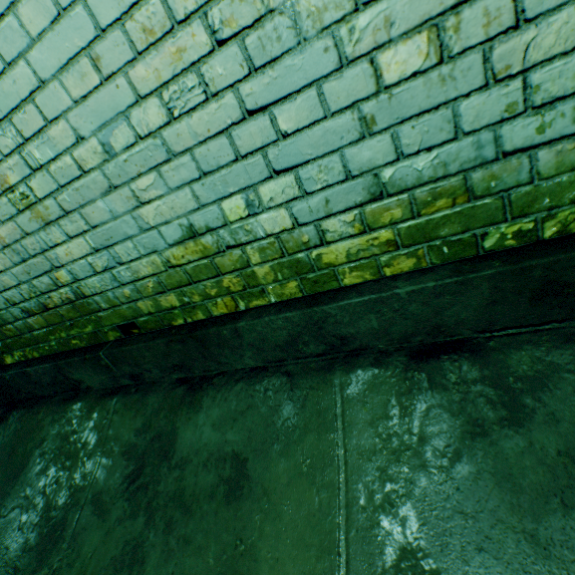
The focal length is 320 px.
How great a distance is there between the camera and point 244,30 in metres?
0.85

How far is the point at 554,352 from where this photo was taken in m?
0.87

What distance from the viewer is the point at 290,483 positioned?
1.07m

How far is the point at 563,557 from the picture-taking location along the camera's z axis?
0.70 metres

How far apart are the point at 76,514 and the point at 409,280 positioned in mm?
1753

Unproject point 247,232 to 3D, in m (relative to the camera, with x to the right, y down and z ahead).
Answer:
(-0.15, -0.20, 1.19)

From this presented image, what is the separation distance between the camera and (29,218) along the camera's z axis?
57.1 inches

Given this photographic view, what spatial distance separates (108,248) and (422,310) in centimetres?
131

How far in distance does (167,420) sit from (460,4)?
5.69 ft

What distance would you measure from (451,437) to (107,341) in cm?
174

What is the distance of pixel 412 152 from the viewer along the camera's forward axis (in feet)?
2.94

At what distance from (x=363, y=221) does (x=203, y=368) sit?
3.31 ft

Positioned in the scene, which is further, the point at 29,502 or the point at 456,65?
the point at 29,502

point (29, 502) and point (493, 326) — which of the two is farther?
point (29, 502)

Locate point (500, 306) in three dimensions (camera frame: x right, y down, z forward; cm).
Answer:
(65, 6, 96)

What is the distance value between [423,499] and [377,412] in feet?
0.84

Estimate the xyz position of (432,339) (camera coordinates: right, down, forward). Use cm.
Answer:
(50, 18, 109)

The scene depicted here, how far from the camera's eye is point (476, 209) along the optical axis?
36.6 inches

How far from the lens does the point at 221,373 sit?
4.88 feet

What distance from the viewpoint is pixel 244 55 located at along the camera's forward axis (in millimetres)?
879

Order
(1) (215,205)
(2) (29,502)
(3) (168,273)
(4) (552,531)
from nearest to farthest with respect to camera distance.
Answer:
(4) (552,531), (1) (215,205), (3) (168,273), (2) (29,502)

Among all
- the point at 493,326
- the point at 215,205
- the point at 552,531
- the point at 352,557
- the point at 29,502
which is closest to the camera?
the point at 552,531

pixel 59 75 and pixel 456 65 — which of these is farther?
pixel 59 75
